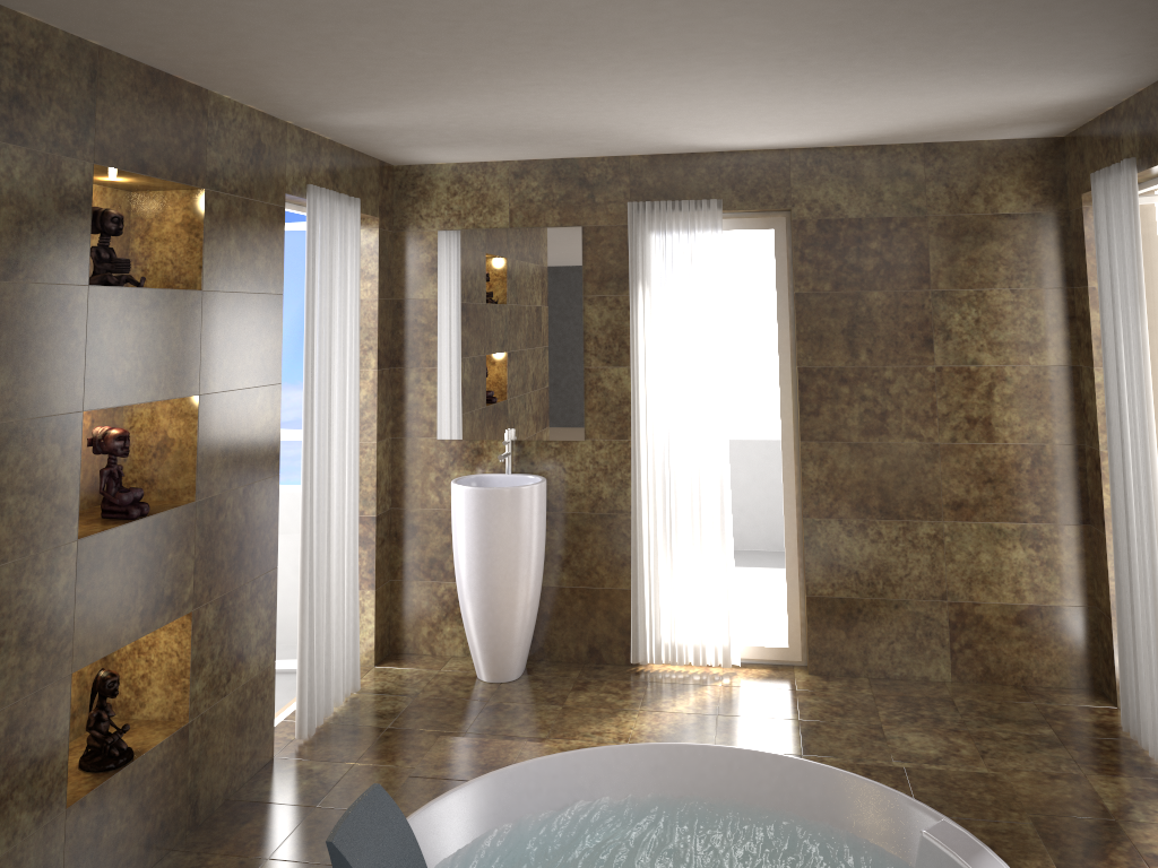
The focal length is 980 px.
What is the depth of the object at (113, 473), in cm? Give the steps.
Opposite edges: (110, 426), (127, 519)
True size ≈ 29.9 cm
Apparent size = sqrt((127 - 110)^2 + (519 - 426)^2) = 95 px
Distance from the camera = focal length * true size / apparent size = 980 * 29.9 / 95 = 308.4 cm
